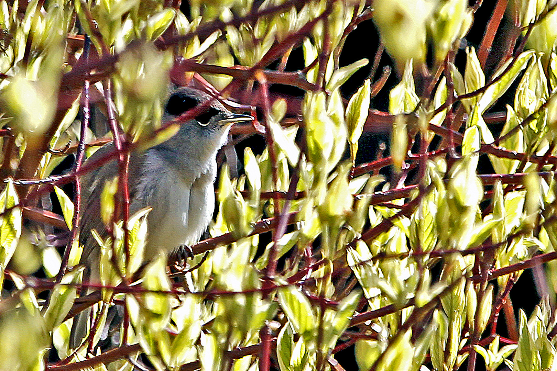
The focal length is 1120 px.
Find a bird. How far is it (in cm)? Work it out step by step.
Location: (160, 184)
Edge pixels: (69, 345), (220, 104)
Size in the image = sqrt((220 - 69)**2 + (345 - 104)**2) = 284 px
Actual size ~ 12.0 cm
Depth = focal length * actual size / size in the image = 1120 * 12.0 / 284 = 47.3 cm
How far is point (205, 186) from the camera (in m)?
0.479
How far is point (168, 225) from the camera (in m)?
0.464
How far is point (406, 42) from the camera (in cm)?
23.3
